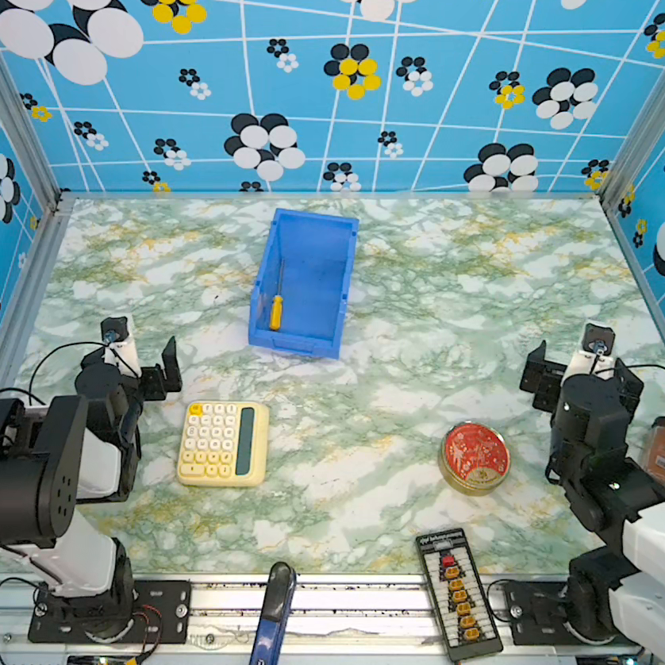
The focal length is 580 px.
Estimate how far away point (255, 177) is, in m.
1.24
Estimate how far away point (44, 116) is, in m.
1.11
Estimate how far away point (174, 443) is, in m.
0.90
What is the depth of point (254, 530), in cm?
81.8
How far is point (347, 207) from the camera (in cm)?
121.1
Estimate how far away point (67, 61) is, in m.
1.03
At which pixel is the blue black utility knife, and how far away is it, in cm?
(283, 578), 73.2 cm
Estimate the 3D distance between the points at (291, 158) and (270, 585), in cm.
77.0
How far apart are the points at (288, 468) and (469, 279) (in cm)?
48.3
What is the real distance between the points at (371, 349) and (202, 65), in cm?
58.4
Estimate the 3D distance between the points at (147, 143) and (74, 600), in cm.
80.2
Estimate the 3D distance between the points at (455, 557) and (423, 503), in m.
0.08
